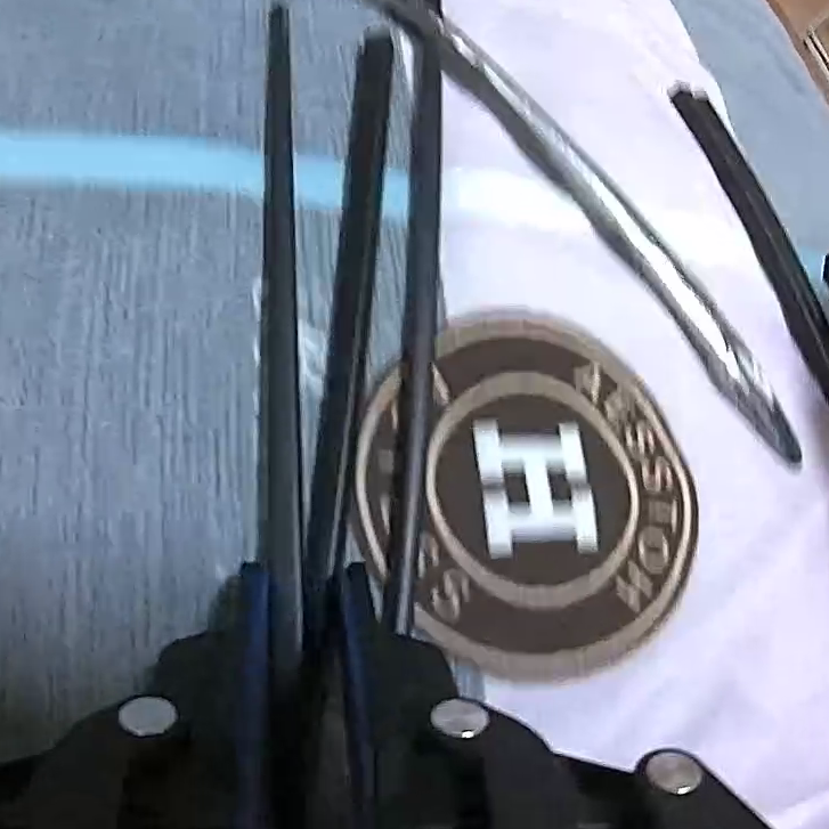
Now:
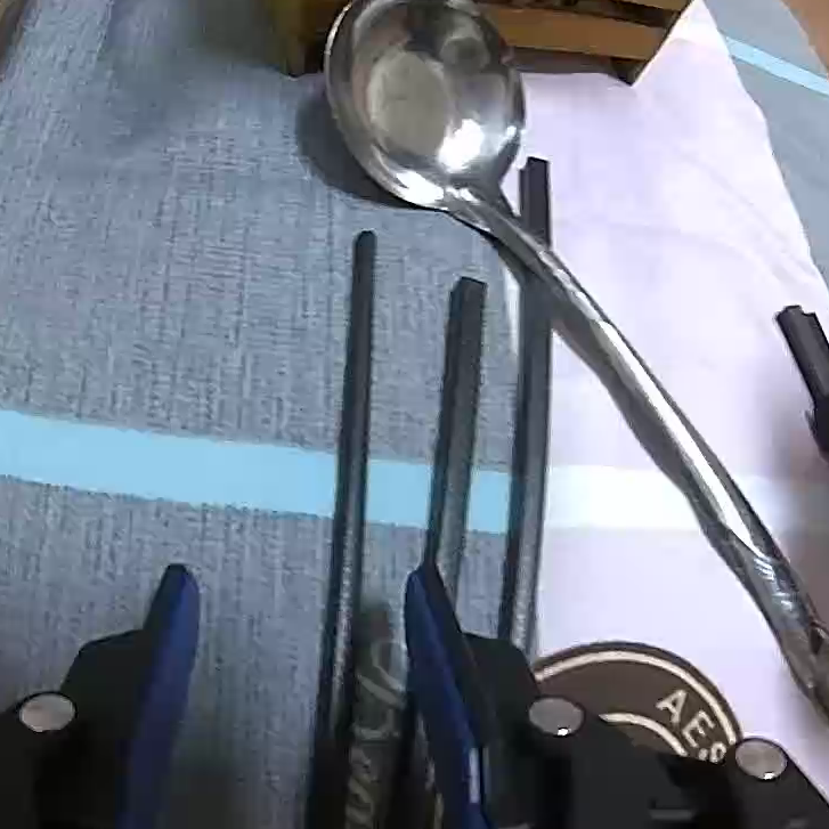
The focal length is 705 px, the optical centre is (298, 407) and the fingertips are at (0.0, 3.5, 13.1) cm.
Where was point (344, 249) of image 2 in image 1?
[261, 17]
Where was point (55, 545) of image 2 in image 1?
out of view
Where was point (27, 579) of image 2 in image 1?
out of view
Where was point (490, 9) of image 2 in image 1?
out of view
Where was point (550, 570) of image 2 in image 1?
[452, 247]
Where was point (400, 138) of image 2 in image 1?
out of view
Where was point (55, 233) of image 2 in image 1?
[4, 0]
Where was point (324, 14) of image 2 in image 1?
out of view
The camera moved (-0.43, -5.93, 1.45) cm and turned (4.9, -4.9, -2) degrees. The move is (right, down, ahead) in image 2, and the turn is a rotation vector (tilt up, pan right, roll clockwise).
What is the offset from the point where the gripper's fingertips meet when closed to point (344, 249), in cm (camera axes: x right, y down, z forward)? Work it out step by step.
In image 1: (261, 17)
Lens distortion: too large to triangulate
Depth by eye ~ 17.7 cm
Right of the camera = (x - centre x) * depth / focal length = (344 - 298) * 17.7 / 705 = 1.2 cm
Down from the camera = (y - centre y) * depth / focal length = (249 - 407) * 17.7 / 705 = -4.0 cm
Offset = (right, down, depth) - fingertips = (1.2, -4.0, 17.7) - (0.0, 3.5, 13.1) = (1.2, -7.5, 4.6) cm
Between the fingers? no
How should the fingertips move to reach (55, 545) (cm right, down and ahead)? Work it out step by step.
In image 1: out of view, so can't triangulate
Depth by eye ~ 13.6 cm
Right of the camera ~ -5.0 cm
Down from the camera ~ 2.8 cm
Offset = (right, down, depth) - fingertips = (-5.0, 2.8, 13.6) - (0.0, 3.5, 13.1) = (-5.0, -0.7, 0.5) cm
Between the fingers? maybe
